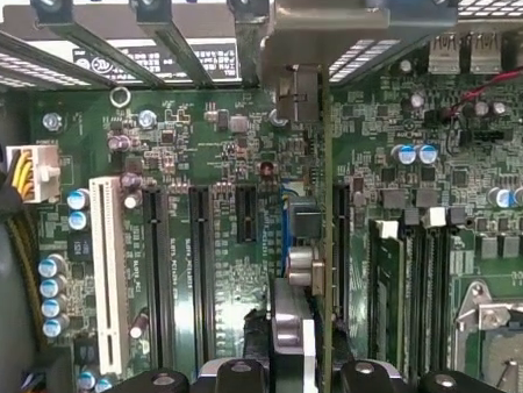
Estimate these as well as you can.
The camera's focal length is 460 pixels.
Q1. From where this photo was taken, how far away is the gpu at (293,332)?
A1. It's about 12 centimetres away.

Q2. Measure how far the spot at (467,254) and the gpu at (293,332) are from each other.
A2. It's about 13 centimetres.

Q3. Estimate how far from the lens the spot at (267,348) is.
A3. It's about 13 centimetres away.

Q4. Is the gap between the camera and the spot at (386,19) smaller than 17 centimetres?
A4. yes

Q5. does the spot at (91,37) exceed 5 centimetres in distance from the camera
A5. yes

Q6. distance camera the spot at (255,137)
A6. The spot at (255,137) sits about 20 centimetres away.

